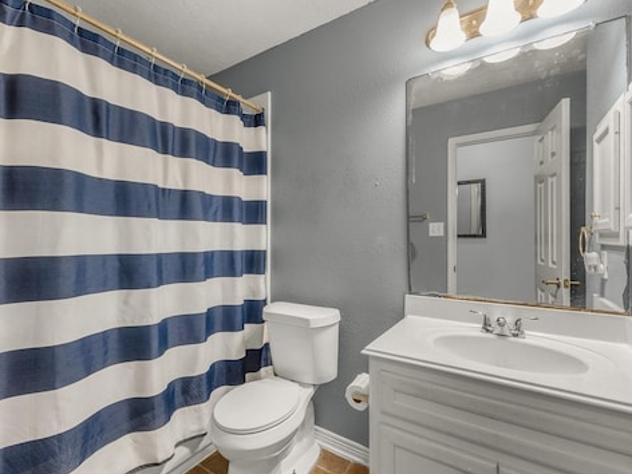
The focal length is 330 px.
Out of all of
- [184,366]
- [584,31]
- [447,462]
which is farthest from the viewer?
[184,366]

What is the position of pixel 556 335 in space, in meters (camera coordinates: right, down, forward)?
(0.87, 0.35, 1.22)

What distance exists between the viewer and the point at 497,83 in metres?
1.32

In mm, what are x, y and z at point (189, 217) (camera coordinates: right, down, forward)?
(-609, -96, 1552)

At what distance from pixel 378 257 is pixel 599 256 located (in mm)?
812

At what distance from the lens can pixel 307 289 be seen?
182cm

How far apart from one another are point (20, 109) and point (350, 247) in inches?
54.5

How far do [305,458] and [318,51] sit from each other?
6.87ft

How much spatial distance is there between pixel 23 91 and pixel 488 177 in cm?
173

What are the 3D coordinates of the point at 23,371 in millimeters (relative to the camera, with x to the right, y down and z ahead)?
(-943, 432, 1041)

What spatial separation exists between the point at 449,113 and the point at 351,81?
524 millimetres

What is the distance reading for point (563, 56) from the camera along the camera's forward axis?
1198 mm

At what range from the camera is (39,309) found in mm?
1063

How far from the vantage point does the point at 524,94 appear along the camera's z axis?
4.20 feet

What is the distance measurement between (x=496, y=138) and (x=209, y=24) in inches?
60.3

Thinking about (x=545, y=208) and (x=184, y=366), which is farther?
(x=184, y=366)

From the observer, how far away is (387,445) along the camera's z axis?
1086 mm

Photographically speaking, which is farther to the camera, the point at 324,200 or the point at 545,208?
the point at 324,200

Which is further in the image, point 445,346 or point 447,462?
point 445,346

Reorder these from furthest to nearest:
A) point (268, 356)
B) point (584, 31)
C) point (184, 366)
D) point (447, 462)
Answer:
point (268, 356) → point (184, 366) → point (584, 31) → point (447, 462)

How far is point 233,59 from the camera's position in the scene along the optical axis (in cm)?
203

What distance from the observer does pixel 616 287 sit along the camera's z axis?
1138 mm

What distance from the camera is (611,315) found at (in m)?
1.14
